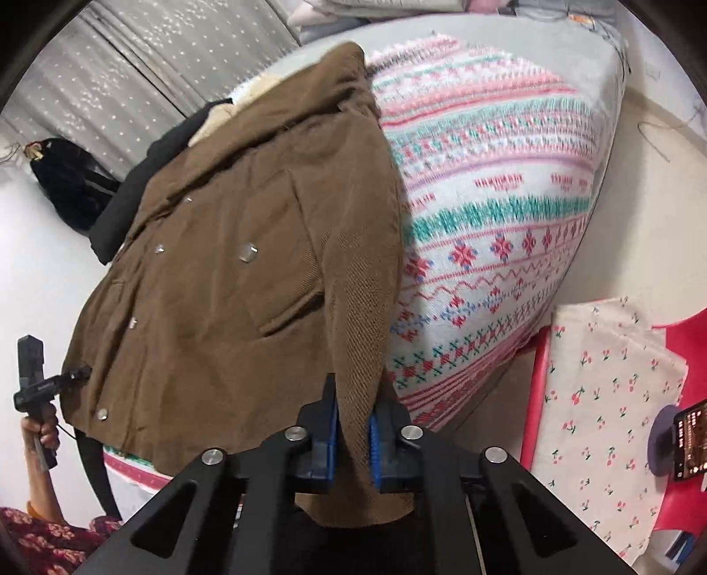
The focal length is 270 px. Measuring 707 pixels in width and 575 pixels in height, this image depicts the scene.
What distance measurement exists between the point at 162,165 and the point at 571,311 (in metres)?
0.96

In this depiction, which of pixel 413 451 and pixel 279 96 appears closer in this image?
pixel 413 451

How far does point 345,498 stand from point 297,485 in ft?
0.12

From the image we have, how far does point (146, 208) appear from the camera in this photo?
1.396ft

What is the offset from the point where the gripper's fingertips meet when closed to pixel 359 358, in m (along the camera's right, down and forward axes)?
(0.000, -0.018, -0.027)

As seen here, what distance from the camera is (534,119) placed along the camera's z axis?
15.9 centimetres

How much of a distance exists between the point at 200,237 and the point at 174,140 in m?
0.66

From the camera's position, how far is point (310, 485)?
65mm

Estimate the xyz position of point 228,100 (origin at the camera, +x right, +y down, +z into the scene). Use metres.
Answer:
(-0.425, -0.694, 0.633)

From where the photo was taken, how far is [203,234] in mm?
261

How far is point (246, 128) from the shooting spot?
33.1cm

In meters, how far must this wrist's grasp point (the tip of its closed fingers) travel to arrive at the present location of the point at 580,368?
0.21

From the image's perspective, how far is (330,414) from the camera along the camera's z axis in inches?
3.53

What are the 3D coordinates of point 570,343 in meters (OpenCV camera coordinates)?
(0.201, 0.031, 0.199)

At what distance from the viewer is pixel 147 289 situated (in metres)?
0.27

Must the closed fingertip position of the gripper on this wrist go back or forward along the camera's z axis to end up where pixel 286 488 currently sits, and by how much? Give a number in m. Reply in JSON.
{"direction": "back", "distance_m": 0.071}

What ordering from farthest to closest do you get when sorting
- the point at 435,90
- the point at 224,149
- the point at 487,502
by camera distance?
the point at 224,149 > the point at 435,90 > the point at 487,502

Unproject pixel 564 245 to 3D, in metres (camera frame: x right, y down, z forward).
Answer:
(0.174, -0.055, 0.178)

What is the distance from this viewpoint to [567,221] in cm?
17.1

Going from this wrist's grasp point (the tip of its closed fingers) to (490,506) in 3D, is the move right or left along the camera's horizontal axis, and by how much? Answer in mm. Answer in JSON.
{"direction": "right", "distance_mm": 34}

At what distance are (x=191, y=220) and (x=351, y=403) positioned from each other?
12.48 inches

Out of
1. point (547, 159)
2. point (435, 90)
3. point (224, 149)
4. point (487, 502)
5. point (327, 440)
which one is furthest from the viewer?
point (224, 149)

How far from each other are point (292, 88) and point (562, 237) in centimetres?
44.5

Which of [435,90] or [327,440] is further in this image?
[435,90]

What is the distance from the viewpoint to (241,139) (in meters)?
0.32

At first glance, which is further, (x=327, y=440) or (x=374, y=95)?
(x=374, y=95)
